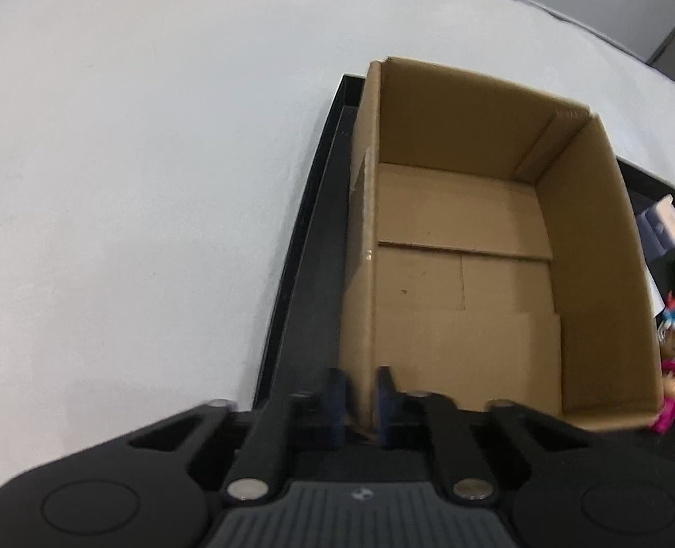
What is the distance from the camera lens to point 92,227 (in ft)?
0.85

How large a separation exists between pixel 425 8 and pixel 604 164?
0.33m

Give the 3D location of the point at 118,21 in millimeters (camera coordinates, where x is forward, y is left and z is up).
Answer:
(357, 286, 325)

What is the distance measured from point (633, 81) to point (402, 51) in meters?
0.36

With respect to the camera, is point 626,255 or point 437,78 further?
point 437,78

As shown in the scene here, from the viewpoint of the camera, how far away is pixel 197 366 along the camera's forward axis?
0.23m

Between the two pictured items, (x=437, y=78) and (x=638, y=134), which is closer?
(x=437, y=78)

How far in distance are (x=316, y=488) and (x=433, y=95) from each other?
0.712ft

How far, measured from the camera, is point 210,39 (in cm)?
33.8

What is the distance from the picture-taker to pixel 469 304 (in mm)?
235

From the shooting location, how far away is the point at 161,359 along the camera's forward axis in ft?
0.75

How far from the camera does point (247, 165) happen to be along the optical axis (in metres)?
0.28

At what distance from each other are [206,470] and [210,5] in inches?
19.04

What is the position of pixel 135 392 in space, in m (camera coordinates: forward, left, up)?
(0.220, 0.134, -0.076)

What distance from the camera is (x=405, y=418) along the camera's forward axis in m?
0.10

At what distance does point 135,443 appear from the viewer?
70 millimetres

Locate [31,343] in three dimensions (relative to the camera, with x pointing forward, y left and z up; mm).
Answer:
(225, 238, -50)

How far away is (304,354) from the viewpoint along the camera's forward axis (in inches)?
9.25

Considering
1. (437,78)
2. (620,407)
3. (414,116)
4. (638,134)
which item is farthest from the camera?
(638,134)

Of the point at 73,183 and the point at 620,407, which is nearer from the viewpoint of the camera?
the point at 620,407

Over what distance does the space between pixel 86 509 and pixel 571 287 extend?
0.864 feet

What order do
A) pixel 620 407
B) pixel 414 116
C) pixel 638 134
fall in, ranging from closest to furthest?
pixel 620 407, pixel 414 116, pixel 638 134

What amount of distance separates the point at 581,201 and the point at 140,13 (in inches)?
20.58
